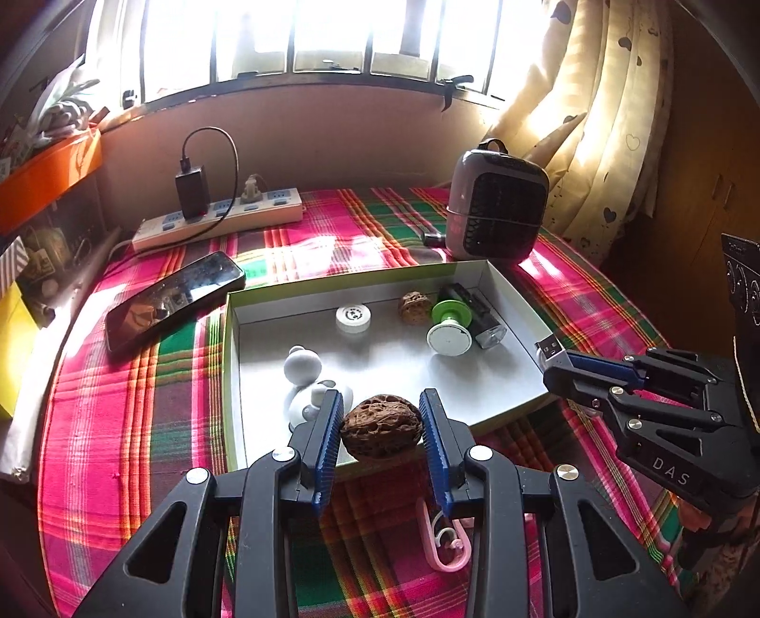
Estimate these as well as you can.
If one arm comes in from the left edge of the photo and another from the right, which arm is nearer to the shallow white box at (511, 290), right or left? right
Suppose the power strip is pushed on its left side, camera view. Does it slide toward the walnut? yes
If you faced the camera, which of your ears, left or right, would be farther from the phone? left
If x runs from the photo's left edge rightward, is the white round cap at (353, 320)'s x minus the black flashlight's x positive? no
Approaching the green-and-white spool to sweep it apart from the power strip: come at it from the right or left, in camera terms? left
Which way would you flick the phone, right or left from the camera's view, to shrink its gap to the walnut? right
